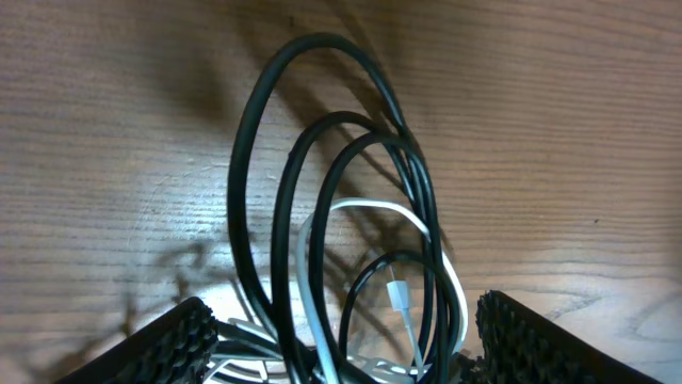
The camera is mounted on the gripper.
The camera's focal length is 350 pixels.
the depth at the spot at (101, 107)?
129mm
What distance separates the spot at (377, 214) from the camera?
174mm
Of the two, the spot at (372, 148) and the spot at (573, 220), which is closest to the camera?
the spot at (372, 148)
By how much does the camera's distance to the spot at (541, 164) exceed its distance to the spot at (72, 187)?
50mm
